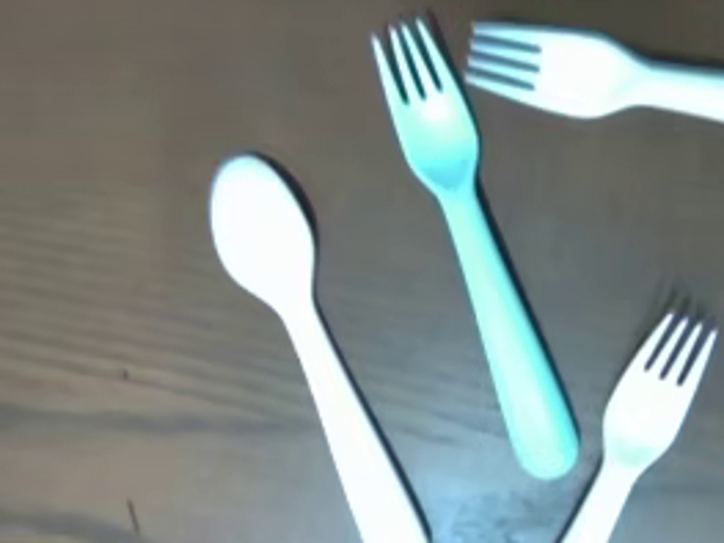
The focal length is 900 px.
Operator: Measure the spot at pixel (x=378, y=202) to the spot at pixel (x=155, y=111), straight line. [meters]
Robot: 0.087 meters
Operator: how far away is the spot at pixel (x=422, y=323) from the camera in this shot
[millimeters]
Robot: 315 millimeters
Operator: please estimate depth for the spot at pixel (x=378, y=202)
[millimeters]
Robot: 317 millimeters
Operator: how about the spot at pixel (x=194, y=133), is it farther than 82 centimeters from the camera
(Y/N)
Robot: N
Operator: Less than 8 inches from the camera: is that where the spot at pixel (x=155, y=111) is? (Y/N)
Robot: N
